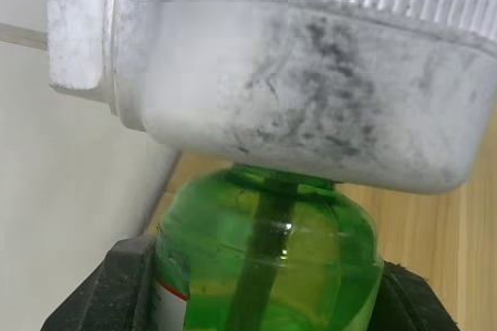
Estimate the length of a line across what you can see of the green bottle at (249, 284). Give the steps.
True span: about 3.9 cm
Endpoints: (155, 268), (373, 305)
Apparent span = sqrt((373 - 155)^2 + (305 - 268)^2) = 221 px
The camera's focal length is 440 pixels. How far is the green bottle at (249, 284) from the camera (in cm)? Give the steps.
Depth = focal length * true span / apparent span = 440 * 3.9 / 221 = 7.8 cm
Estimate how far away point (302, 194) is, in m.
0.072
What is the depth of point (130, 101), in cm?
6.4
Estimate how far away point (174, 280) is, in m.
0.077
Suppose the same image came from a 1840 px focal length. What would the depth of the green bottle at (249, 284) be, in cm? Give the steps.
Depth = focal length * true span / apparent span = 1840 * 3.9 / 221 = 32.5 cm
